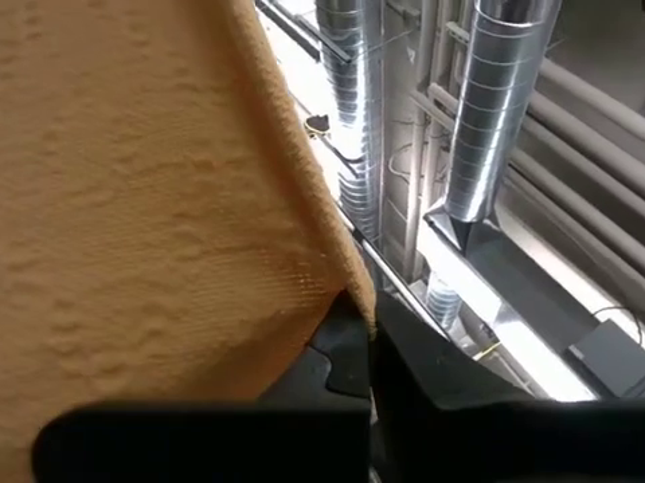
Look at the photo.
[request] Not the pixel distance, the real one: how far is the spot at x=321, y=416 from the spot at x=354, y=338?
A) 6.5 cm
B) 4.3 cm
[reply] B
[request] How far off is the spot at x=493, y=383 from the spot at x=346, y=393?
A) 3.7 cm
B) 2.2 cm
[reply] B
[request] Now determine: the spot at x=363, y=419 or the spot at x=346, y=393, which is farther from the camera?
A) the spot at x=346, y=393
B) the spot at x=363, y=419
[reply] A
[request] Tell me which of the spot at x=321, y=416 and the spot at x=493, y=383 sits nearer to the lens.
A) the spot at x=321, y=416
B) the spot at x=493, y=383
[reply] A
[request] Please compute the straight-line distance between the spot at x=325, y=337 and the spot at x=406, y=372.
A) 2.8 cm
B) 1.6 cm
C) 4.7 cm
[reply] B
